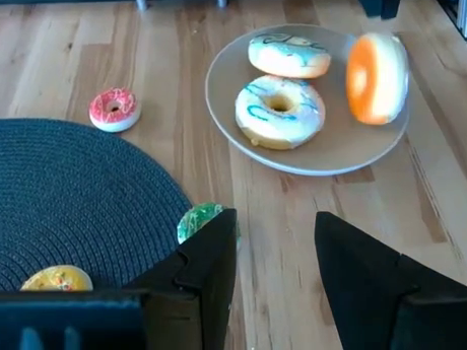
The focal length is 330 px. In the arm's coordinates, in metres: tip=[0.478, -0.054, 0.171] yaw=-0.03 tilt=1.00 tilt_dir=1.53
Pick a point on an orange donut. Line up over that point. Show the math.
Orange donut: pixel (375, 78)
Spot straight below the gripper: (264, 331)
Offset right in the image ≈ 0.097 m
Offset up in the image ≈ 0.187 m
Image right, in the arm's axes = (cos(yaw), sin(yaw)) = (cos(-0.03), sin(-0.03)) = (1.000, -0.030)
Image up, in the arm's axes = (-sin(yaw), cos(yaw)) = (0.030, 1.000)
Move = offset right × image right + offset up × image up = 0.097 × (1.000, -0.030) + 0.187 × (0.030, 1.000) = (0.103, 0.184) m
New position = tip + move = (0.478, -0.054) + (0.103, 0.184) = (0.581, 0.130) m
Length of the move = √(0.103² + 0.184²) = 0.211 m
Lined up to begin with (within 0.02 m)? 0.211 ≥ 0.02, so no
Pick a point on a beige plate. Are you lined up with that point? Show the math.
Beige plate: pixel (231, 118)
Spot straight below the gripper: (264, 331)
Offset right in the image ≈ -0.029 m
Offset up in the image ≈ 0.180 m
Image right, in the arm's axes = (cos(yaw), sin(yaw)) = (cos(-0.03), sin(-0.03)) = (1.000, -0.030)
Image up, in the arm's axes = (-sin(yaw), cos(yaw)) = (0.030, 1.000)
Move = offset right × image right + offset up × image up = -0.029 × (1.000, -0.030) + 0.180 × (0.030, 1.000) = (-0.024, 0.181) m
New position = tip + move = (0.478, -0.054) + (-0.024, 0.181) = (0.454, 0.127) m
Length of the move = √((-0.024)² + 0.181²) = 0.183 m
Lined up (within 0.02 m)? 0.183 ≥ 0.02, so no
